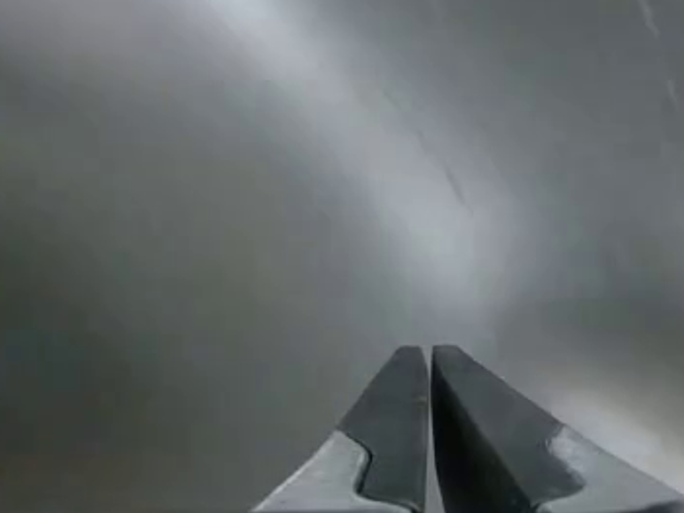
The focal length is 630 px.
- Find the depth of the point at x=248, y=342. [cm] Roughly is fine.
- ~30 cm
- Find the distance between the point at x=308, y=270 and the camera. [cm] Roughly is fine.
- ~29 cm
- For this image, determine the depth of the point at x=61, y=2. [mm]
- ~356 mm
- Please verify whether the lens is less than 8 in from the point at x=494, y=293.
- No
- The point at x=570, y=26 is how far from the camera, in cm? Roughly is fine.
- ~24 cm
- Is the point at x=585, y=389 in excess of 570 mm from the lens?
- No
